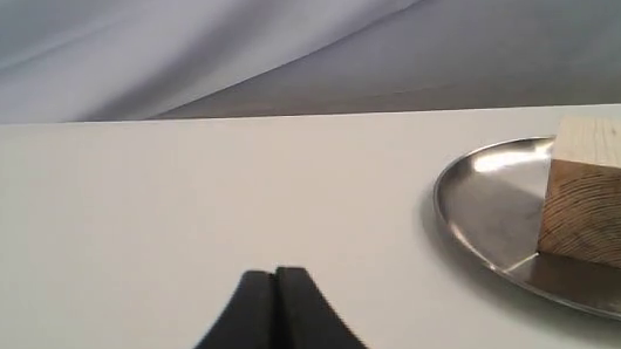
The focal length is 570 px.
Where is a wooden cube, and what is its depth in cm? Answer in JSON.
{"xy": [600, 200], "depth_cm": 39.6}
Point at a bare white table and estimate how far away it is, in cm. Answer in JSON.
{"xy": [74, 230], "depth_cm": 49.8}
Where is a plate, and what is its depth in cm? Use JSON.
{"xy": [483, 207], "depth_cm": 48.1}
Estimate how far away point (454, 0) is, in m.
0.876
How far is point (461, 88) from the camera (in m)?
0.957
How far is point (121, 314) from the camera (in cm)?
40.2
